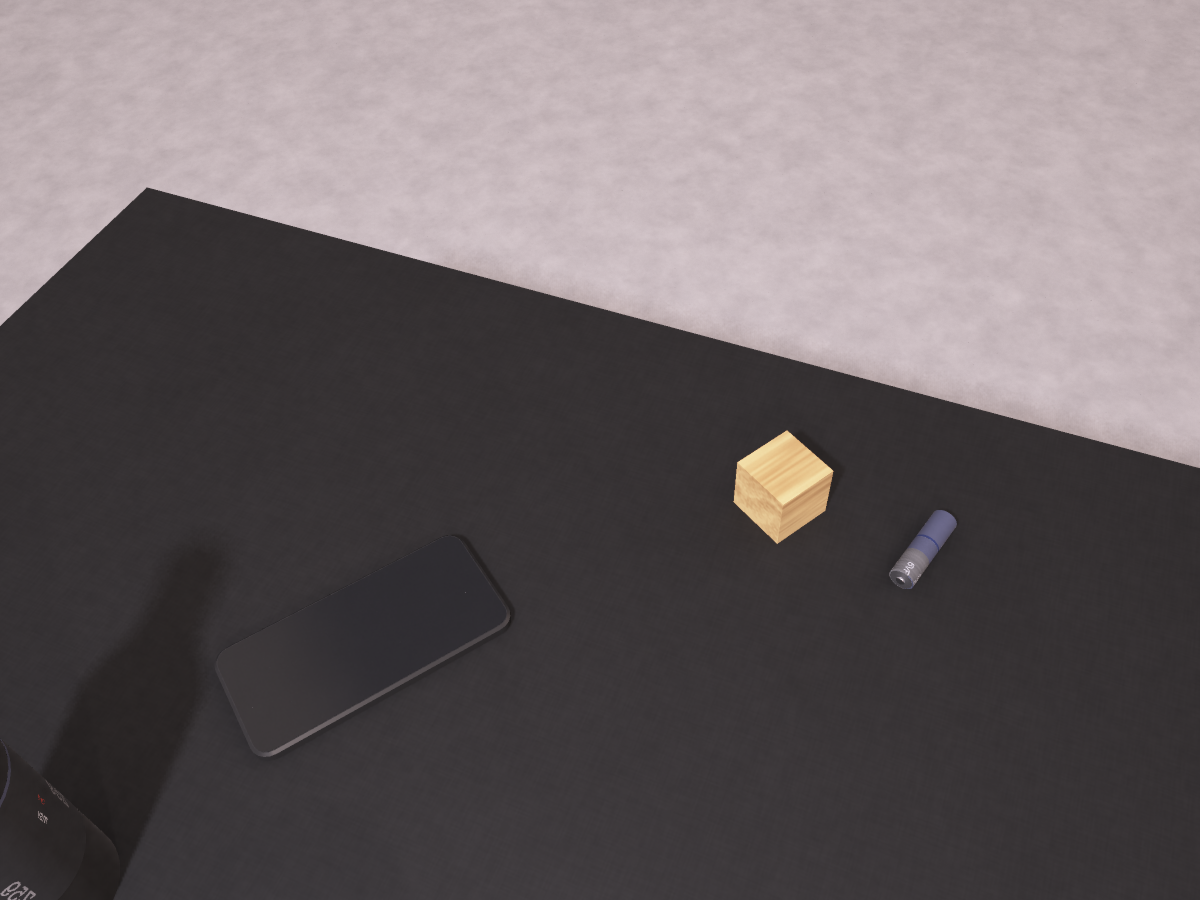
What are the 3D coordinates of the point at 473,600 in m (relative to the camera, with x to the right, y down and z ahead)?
(-0.068, 0.081, 0.590)

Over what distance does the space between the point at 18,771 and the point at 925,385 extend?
5.587 feet

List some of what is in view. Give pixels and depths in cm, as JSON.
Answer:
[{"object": "battery", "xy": [923, 549], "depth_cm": 59.2}]

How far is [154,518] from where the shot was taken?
64.3cm

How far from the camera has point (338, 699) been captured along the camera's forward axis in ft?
1.825

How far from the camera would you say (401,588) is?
597 millimetres

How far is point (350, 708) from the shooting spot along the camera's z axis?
553 millimetres

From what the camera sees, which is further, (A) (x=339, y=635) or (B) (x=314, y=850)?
(A) (x=339, y=635)

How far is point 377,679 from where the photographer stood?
1.846 feet

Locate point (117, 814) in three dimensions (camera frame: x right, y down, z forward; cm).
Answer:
(-23.4, 17.7, 53.1)

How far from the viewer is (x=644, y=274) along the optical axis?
212.7cm

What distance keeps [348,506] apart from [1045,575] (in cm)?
39.4

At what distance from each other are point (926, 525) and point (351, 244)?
0.448 meters

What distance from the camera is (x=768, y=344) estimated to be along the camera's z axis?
1.996m

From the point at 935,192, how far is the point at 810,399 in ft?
5.695

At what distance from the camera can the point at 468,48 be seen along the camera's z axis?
104.73 inches

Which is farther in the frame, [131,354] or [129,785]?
[131,354]

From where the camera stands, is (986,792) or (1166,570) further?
(1166,570)
